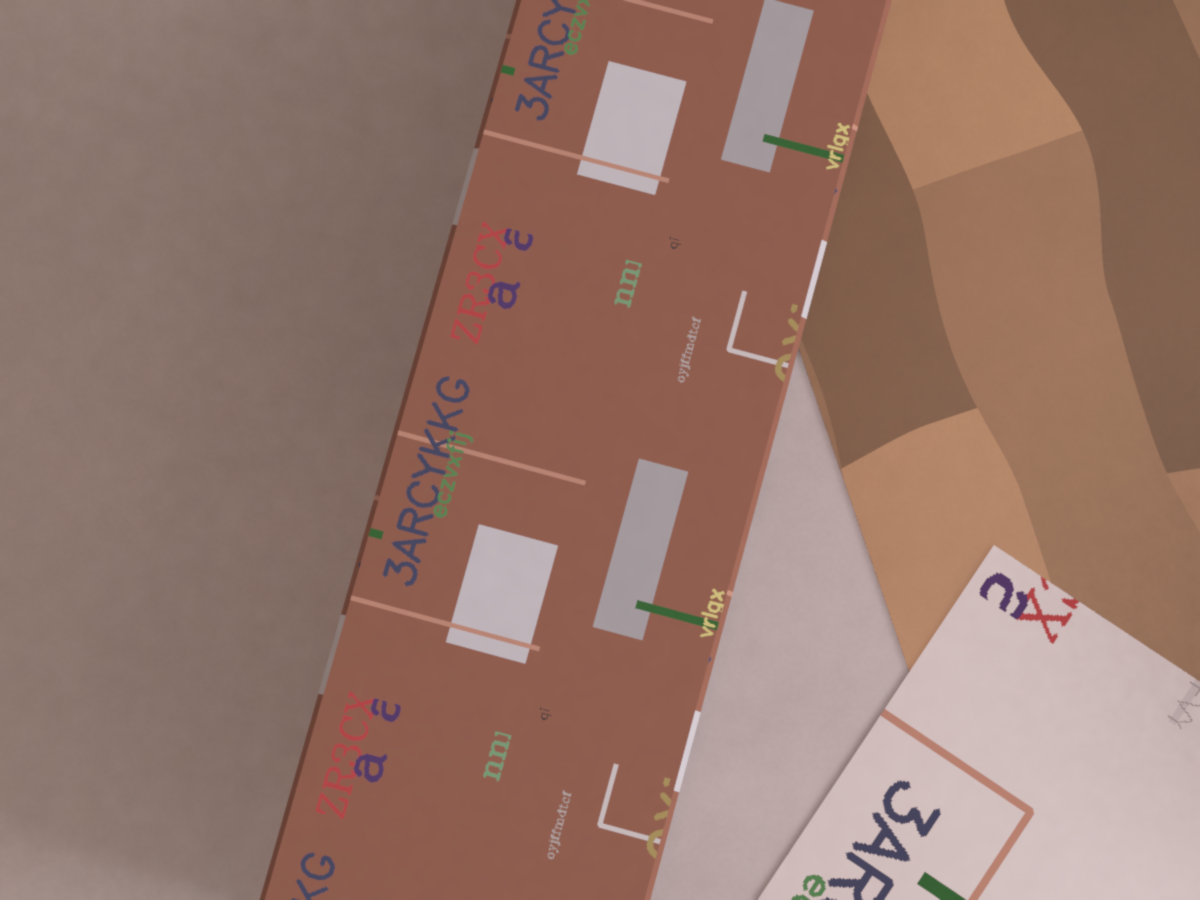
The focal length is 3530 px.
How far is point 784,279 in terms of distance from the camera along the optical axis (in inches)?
20.11

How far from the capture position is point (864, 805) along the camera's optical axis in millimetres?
658

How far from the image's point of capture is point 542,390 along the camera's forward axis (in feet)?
1.669

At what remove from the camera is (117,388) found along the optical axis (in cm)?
67.1

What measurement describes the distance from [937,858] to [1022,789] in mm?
21

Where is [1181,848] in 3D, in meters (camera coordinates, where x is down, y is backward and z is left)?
(0.074, -0.656, -0.108)

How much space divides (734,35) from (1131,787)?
8.03 inches

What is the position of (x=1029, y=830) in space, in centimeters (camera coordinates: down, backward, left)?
(7.1, -65.7, -8.0)

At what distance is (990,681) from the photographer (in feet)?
2.169

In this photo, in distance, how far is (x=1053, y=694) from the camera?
0.661m

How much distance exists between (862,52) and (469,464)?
0.274ft

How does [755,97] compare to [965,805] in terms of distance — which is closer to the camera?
[755,97]

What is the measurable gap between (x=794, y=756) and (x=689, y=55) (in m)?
0.186

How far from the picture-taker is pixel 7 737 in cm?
66.1

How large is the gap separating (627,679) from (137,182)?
215 millimetres

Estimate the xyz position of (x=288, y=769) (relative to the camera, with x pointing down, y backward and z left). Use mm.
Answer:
(60, -660, 58)

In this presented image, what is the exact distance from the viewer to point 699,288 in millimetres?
511

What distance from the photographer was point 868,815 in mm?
657

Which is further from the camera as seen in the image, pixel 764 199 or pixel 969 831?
pixel 969 831

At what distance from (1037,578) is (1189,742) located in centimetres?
4.2
